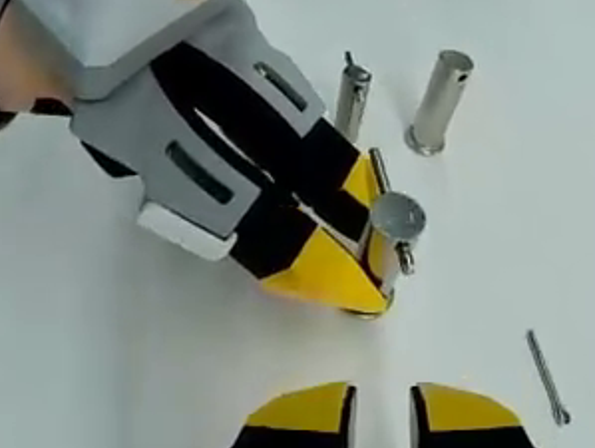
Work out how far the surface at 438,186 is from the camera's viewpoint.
Approximately 0.230 meters.

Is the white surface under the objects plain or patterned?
Plain

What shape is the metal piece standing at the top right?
A cylinder with a flared base

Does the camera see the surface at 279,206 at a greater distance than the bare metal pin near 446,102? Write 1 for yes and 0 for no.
0

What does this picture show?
A grey and black gripper with yellow tips holds a metal pin upright on a white surface, with other metal pins nearby and another pair of yellow and black fingertips at the bottom edge.

